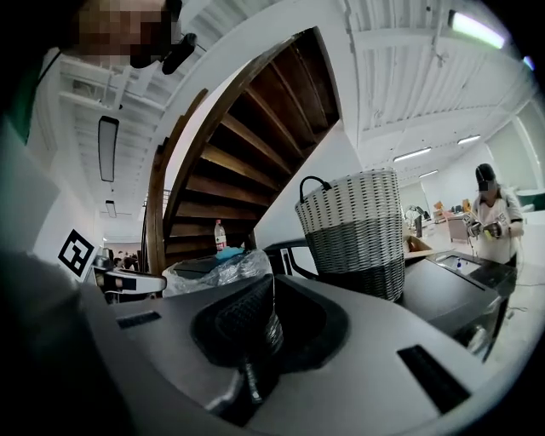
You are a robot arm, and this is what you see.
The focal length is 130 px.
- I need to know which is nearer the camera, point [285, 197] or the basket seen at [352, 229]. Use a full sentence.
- Looking at point [285, 197] and the basket seen at [352, 229], the camera sits closer to the basket seen at [352, 229].
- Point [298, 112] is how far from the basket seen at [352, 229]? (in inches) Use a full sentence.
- A straight line from the basket seen at [352, 229] to point [298, 112] would be 51.4in long.
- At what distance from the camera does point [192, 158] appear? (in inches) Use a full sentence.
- The estimated depth of point [192, 158] from the camera is 30.6in.
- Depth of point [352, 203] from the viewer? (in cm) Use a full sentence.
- From the lens, point [352, 203] is about 34.1cm away.
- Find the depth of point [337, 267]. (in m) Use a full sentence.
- Relative to the camera, point [337, 267] sits at a depth of 0.375m.
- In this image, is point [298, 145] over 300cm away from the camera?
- No.
